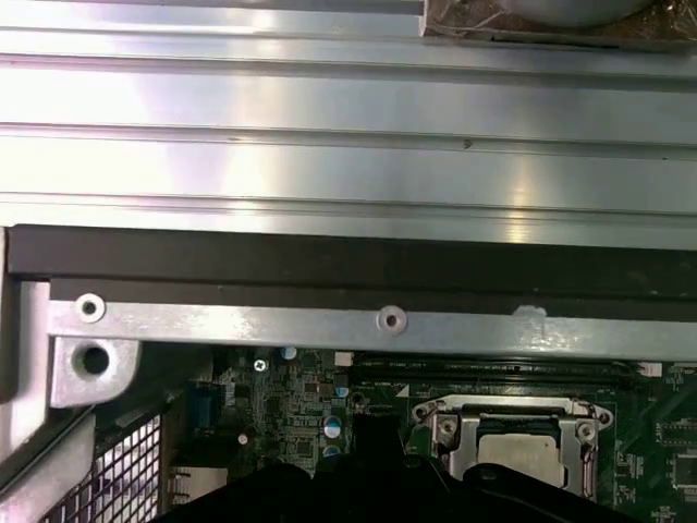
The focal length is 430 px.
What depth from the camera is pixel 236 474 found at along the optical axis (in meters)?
0.206

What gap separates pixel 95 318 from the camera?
2.80 inches

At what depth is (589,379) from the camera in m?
0.218

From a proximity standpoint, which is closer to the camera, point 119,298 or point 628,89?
point 119,298

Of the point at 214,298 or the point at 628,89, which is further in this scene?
the point at 628,89

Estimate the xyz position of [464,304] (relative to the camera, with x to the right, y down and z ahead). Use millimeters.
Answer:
(20, 6, 72)

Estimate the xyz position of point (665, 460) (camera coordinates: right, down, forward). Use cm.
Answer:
(16.4, 9.9, 21.9)

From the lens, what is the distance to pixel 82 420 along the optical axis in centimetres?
8.6

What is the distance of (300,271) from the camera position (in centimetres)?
7.0

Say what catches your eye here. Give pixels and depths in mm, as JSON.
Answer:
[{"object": "silvery cpu cover", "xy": [521, 455], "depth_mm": 210}]

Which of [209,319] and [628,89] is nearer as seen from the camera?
[209,319]

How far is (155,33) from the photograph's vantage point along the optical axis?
0.247m

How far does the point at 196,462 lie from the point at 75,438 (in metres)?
0.120

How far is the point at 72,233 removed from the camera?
0.231ft

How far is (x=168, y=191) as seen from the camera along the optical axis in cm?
24.7

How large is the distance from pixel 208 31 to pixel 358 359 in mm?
204

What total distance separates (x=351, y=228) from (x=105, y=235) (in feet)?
0.612

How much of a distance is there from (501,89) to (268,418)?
0.224 m
